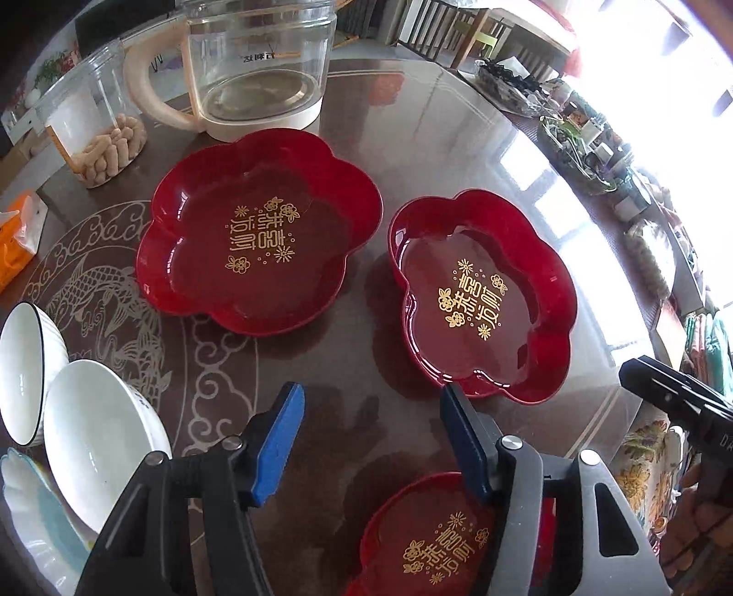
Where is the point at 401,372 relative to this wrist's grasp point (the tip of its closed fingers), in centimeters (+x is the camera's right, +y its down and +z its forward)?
(2.2, 0.6, 6.8)

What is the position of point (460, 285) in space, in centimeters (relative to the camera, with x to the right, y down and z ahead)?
(7.4, -2.4, 22.3)

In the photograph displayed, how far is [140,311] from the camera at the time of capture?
0.167 m

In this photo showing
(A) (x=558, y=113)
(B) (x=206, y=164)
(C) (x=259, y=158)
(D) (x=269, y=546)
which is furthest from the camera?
(A) (x=558, y=113)

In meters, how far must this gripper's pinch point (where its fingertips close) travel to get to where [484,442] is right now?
0.065

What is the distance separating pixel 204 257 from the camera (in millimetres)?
186

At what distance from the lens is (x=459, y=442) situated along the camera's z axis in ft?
0.296

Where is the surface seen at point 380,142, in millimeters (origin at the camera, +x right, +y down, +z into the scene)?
(10, -192, 271)

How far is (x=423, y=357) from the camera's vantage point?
7.85 inches

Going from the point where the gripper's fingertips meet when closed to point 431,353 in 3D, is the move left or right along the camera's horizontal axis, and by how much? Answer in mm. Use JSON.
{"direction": "right", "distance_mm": 44}

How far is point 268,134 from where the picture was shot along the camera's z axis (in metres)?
0.191

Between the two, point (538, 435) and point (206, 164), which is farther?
point (538, 435)

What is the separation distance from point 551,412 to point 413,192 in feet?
0.819

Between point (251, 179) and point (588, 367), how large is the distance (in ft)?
1.274

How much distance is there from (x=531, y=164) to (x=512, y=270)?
0.767ft

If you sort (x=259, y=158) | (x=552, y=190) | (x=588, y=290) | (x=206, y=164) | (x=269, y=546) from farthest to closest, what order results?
(x=552, y=190) → (x=588, y=290) → (x=259, y=158) → (x=206, y=164) → (x=269, y=546)

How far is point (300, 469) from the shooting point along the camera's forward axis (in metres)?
0.163

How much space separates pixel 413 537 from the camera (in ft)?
0.510

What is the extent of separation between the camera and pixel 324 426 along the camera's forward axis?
176 millimetres

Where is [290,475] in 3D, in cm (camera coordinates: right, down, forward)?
(-5.4, 10.7, 16.1)

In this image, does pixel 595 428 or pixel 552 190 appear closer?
pixel 595 428

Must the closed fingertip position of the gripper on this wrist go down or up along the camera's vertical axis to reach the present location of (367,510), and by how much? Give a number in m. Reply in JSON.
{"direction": "down", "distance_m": 0.101}

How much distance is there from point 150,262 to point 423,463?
9.50 inches

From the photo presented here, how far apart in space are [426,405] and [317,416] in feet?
0.256

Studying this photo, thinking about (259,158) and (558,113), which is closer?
(259,158)

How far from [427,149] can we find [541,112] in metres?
0.536

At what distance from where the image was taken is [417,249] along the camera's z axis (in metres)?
0.223
